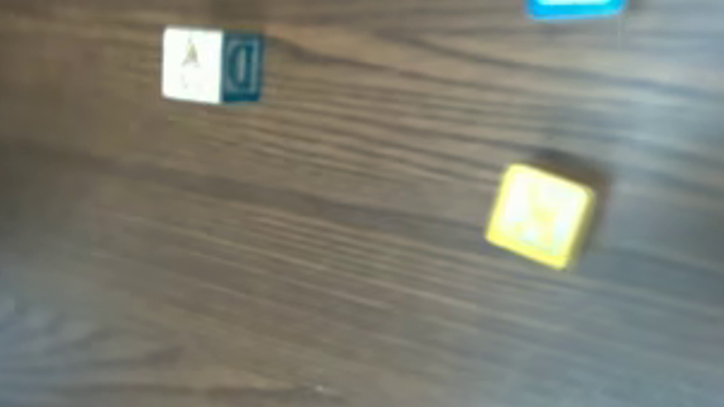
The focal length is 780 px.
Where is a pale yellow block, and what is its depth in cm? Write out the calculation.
Location: (539, 220)
Endpoints: (495, 201), (584, 231)
Apparent size = √((584 − 495)² + (231 − 201)²) = 94 px
Physical size ≈ 3.2 cm
Distance from the camera = focal length × physical size / apparent size = 780 × 3.2 / 94 = 26.6 cm
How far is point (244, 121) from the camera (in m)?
0.356
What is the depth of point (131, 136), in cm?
38.7
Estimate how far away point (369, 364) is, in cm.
34.4
